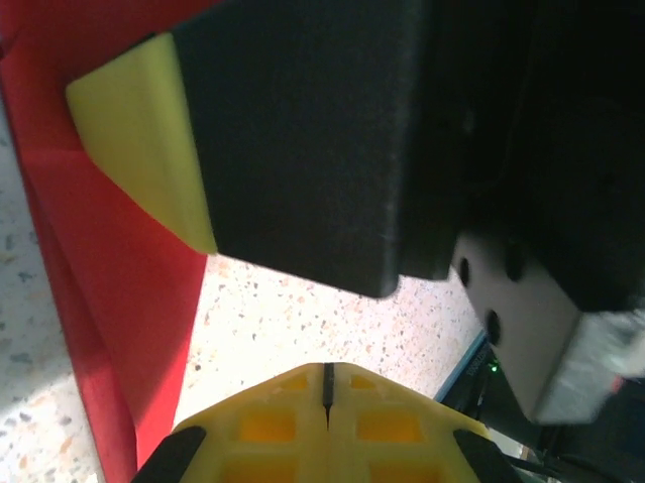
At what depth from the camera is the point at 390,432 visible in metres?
0.071

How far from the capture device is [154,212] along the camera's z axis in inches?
2.76

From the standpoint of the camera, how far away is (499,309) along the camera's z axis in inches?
2.56

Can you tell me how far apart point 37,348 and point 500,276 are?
3.76 inches

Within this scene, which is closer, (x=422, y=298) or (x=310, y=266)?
(x=310, y=266)

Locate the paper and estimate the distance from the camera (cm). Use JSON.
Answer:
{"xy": [112, 282], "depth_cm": 9.3}

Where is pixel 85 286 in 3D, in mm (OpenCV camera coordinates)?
(-54, 10, 88)

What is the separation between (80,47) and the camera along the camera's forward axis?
77 mm

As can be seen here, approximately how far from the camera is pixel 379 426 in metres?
0.071

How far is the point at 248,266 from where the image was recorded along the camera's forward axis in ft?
0.415

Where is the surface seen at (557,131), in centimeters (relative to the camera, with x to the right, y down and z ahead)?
(3.3, -1.5, 5.4)

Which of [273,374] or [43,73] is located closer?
[43,73]

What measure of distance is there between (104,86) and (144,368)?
0.074 metres

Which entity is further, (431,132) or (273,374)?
(273,374)

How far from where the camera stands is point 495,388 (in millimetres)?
334

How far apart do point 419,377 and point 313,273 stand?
233mm

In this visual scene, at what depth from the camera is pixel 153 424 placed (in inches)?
4.38

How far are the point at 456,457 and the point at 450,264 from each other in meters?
0.034
